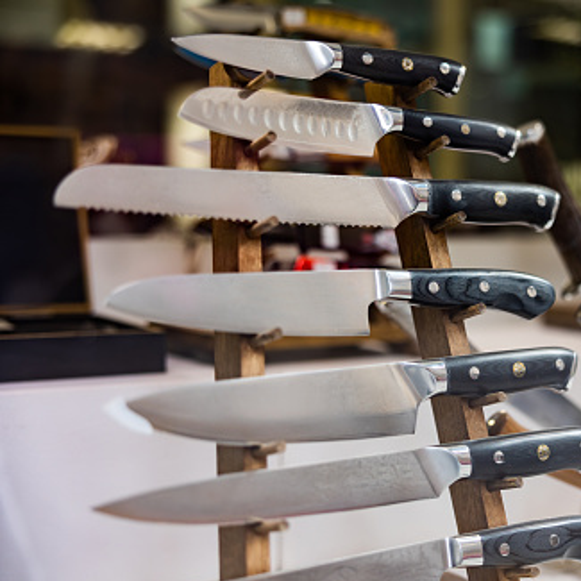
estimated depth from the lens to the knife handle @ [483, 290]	1147 mm.
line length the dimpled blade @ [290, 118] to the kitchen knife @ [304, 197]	54 mm.
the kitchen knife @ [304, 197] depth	1137 mm.
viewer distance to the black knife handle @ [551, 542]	1141 mm.
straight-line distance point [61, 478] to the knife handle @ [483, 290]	371 mm.
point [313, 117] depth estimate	1135 mm.
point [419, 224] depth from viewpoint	1164 mm.
